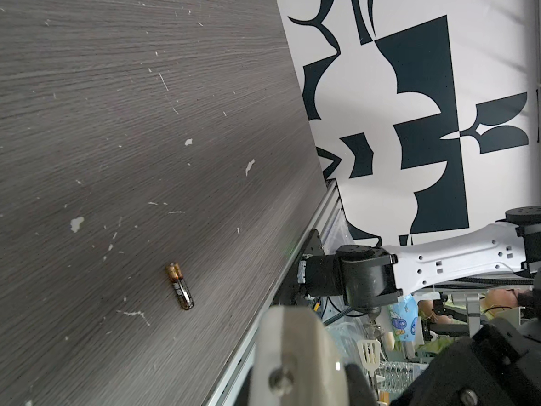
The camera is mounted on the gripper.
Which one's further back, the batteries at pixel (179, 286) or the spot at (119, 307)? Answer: The batteries at pixel (179, 286) is the farther one.
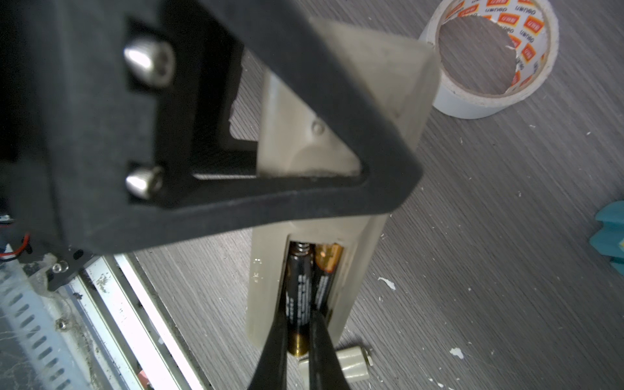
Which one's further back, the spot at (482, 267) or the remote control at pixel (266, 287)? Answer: The spot at (482, 267) is the farther one.
